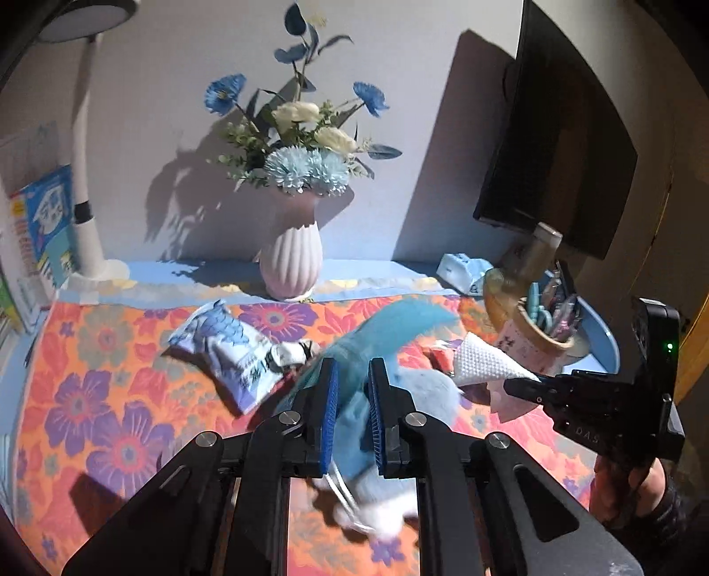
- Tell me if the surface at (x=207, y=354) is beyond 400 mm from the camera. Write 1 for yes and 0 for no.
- 0
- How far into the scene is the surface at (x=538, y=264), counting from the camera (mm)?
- 517 mm
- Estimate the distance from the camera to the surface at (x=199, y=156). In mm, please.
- 346 mm
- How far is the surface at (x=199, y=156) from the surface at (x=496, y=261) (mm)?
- 793 mm
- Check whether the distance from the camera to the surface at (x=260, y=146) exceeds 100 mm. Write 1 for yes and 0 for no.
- 1
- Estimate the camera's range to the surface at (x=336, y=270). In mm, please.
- 515 mm
